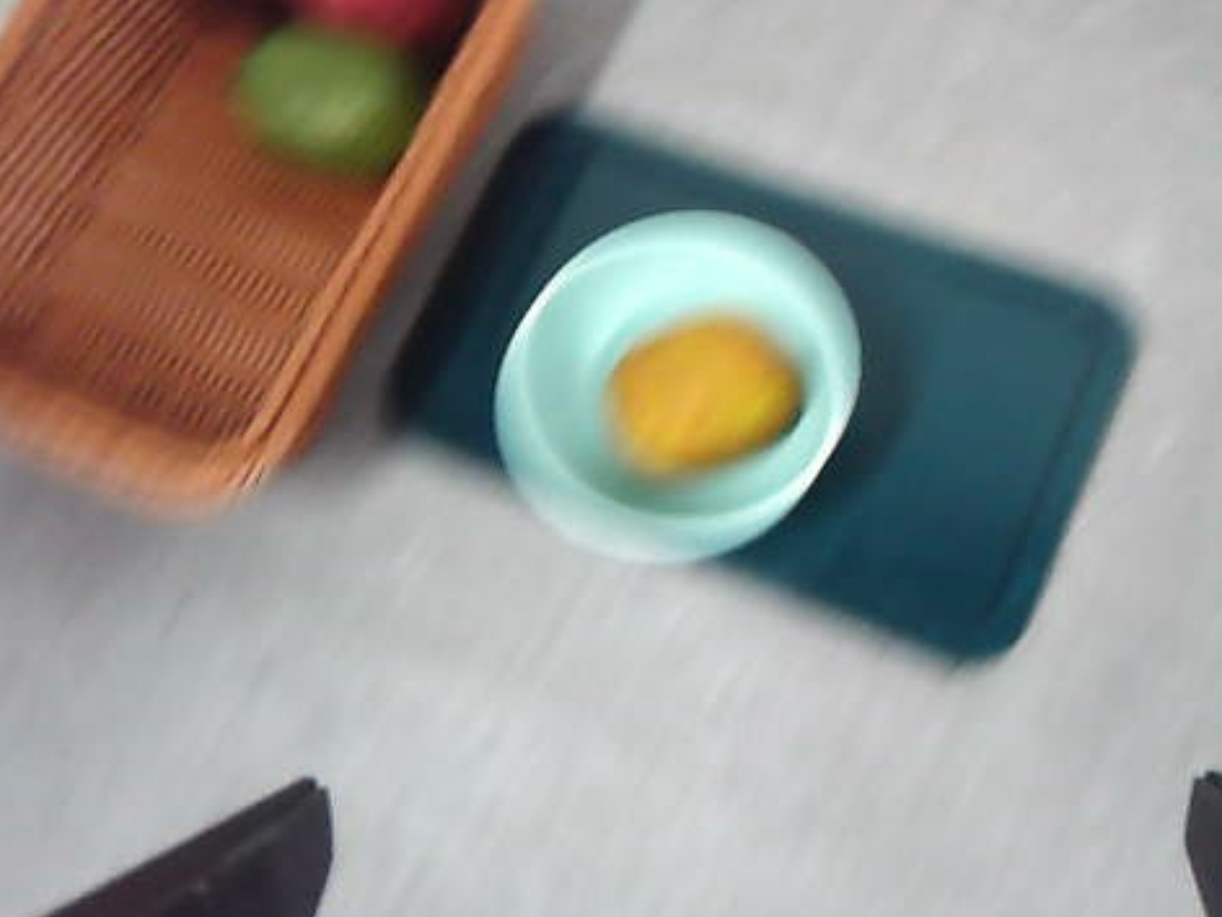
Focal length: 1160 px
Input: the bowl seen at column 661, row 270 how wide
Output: The real width of the bowl seen at column 661, row 270 is roughly 11.9cm.
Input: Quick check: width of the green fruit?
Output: The true width of the green fruit is 4.9cm.
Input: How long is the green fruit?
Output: Measured end to end, the green fruit is approximately 6.9cm.
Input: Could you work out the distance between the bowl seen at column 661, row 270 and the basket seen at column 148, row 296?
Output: The distance from the bowl seen at column 661, row 270 to the basket seen at column 148, row 296 is 22.2cm.
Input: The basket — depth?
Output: The basket appears at a camera distance of 48.4cm.
